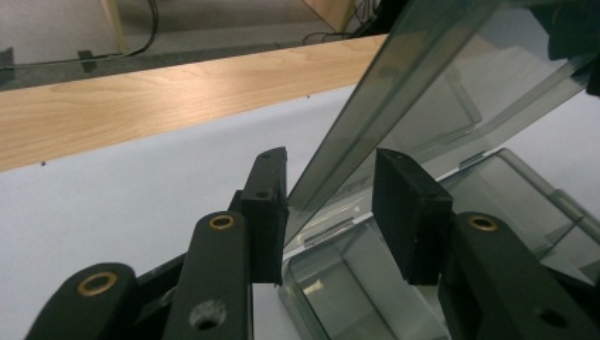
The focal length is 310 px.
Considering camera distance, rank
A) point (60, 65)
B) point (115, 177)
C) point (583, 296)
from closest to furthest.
point (583, 296) → point (115, 177) → point (60, 65)

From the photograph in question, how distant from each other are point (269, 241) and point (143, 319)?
33 mm

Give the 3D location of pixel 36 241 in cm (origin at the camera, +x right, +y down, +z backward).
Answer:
(-13.9, 3.8, -16.1)

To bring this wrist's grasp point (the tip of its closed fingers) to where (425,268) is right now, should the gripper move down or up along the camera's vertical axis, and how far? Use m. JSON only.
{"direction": "down", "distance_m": 0.023}

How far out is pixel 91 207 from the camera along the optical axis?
0.178 metres

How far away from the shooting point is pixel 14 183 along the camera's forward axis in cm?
17.7

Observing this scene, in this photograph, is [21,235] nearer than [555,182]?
Yes

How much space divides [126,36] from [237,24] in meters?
0.539

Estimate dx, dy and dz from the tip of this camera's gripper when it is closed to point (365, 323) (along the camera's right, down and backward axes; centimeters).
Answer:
(2.7, 8.3, -5.8)

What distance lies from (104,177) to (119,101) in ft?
0.321

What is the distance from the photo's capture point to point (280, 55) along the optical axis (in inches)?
13.87

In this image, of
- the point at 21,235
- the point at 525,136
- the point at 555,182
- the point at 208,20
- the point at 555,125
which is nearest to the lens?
the point at 21,235

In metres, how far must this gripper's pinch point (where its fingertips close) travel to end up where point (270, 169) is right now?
0.025

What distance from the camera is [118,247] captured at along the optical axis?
0.551ft

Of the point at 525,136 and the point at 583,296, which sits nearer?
the point at 583,296

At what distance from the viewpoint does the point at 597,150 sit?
32.7 cm

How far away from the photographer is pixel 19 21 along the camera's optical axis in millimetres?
1320

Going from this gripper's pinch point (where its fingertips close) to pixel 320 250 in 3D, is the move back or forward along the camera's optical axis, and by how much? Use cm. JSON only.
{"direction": "forward", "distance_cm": 4.5}

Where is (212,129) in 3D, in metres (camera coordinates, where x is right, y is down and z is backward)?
(-0.066, -0.031, -0.233)

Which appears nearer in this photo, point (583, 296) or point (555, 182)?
point (583, 296)

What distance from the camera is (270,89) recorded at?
31.2cm

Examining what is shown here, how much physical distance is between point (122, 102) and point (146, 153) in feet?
0.272

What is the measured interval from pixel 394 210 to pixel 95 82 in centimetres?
28.5

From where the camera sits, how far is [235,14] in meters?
1.681

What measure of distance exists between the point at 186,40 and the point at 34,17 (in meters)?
0.644

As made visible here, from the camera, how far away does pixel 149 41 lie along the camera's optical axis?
135.8 cm

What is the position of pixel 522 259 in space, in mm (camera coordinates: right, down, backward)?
(44, 18, -60)
